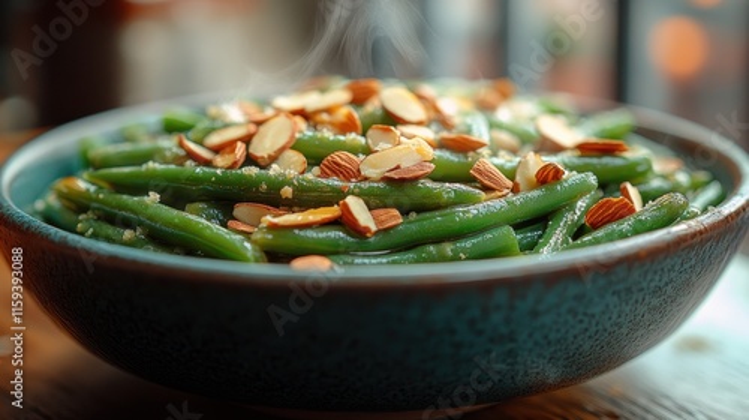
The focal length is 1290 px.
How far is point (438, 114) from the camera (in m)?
0.43
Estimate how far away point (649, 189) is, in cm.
40.6
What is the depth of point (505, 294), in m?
0.32
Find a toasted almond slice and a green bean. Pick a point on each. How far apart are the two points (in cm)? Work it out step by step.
Toasted almond slice: at (304, 218), depth ≈ 35.4 cm
Green bean: at (279, 186), depth ≈ 37.3 cm
Gap in the image plane ≈ 1.2 cm
Depth gap = 37.3 - 35.4 = 1.9 cm
Total distance = √(gap in the image plane² + depth gap²) = √(1.2² + 1.9²) = 2.2 cm
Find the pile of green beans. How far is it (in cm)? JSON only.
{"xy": [432, 206], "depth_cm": 37.0}
